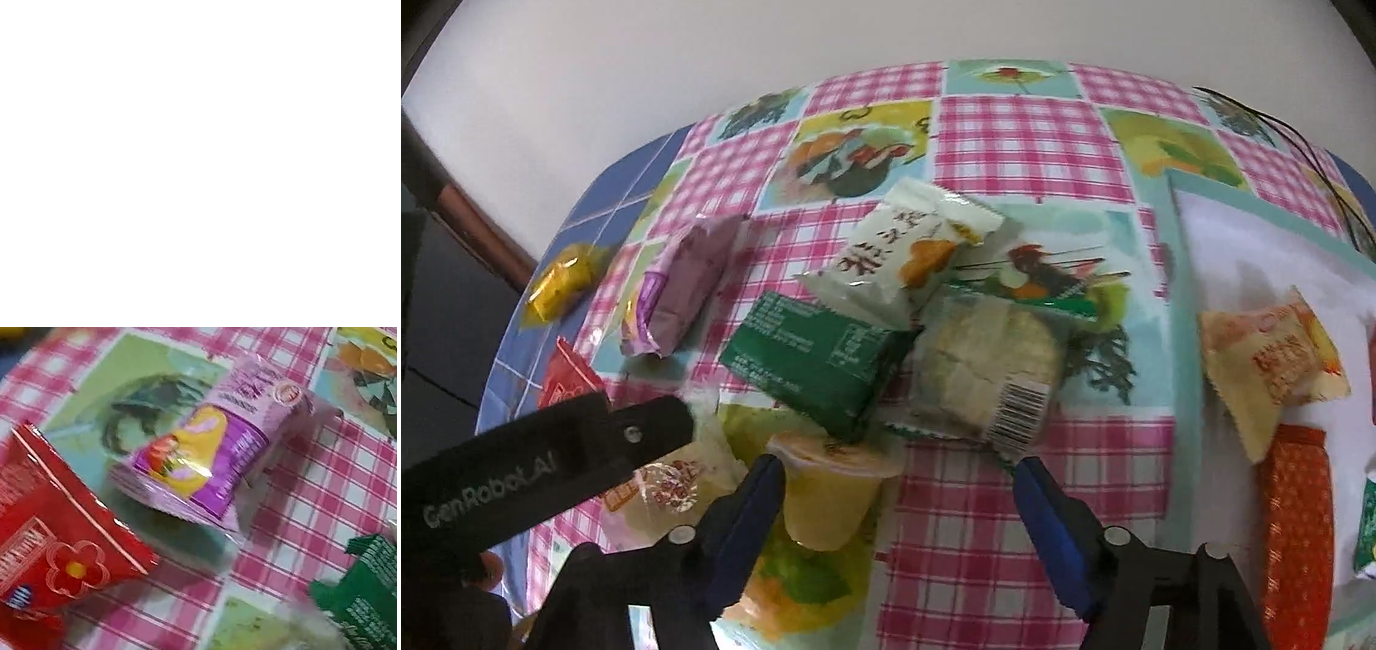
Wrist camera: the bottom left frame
The distance between the lens and point (205, 534) is 16.3 cm.
The distance between the lens and the red packet at (41, 554) is 10.6 cm.
The distance between the lens and point (61, 625) is 12.4 cm.
The distance between the lens and point (342, 328) is 24.9 cm.
The distance between the lens and point (349, 590) is 13.3 cm.
The distance between the lens and point (303, 552) is 16.5 cm.
From the lens, point (226, 420) is about 14.5 cm away.
The vector from the red packet at (41, 554) to point (303, 552) has a length of 11.9 cm.
